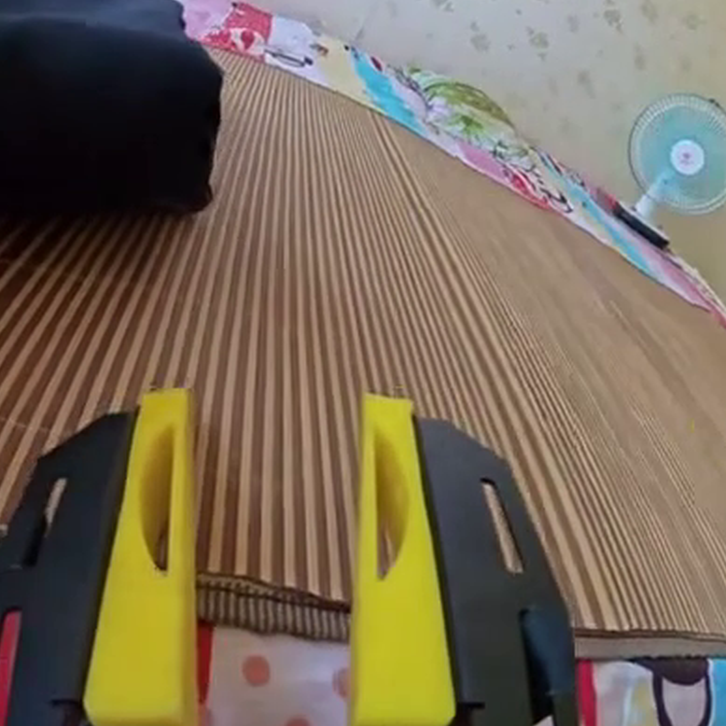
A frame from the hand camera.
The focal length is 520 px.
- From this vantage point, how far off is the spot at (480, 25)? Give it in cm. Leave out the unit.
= 176.3
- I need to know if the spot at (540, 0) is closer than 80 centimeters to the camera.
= Nope.
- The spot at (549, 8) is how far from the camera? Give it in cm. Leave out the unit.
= 173.3
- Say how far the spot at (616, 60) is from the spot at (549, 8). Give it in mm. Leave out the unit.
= 355
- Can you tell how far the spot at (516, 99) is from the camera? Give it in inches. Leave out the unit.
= 76.4
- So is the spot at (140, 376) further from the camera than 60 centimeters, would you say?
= Nope.
